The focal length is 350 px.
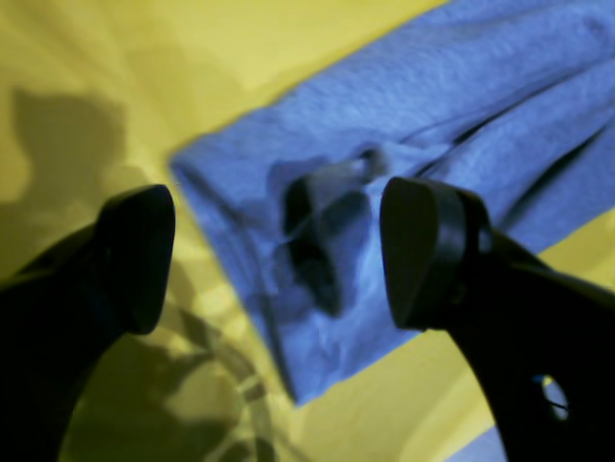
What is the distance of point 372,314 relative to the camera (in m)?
0.205

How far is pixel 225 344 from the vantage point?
0.626ft

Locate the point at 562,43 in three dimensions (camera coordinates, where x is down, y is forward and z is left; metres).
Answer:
(-0.119, 0.231, -0.162)

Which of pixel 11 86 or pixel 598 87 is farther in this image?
pixel 598 87

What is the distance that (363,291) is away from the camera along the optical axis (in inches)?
7.70

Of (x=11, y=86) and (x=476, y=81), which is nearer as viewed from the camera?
(x=11, y=86)

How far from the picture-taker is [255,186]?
17.3cm

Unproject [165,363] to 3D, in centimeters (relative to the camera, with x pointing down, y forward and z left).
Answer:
(7.1, 18.1, 7.6)

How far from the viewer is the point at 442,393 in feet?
0.792

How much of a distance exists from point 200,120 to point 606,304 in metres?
0.177

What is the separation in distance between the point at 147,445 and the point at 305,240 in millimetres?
140

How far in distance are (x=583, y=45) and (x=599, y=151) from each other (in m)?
0.072

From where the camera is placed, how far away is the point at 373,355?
0.210m

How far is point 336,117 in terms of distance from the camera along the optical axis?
19.3 centimetres

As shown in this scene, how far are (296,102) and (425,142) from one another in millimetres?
81

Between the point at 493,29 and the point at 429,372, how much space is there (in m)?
0.219

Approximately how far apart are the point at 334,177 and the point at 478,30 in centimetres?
13.7

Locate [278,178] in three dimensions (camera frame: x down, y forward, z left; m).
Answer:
(-0.027, 0.176, 0.015)

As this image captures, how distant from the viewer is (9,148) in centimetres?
15.1

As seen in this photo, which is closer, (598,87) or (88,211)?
(88,211)

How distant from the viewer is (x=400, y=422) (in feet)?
0.763
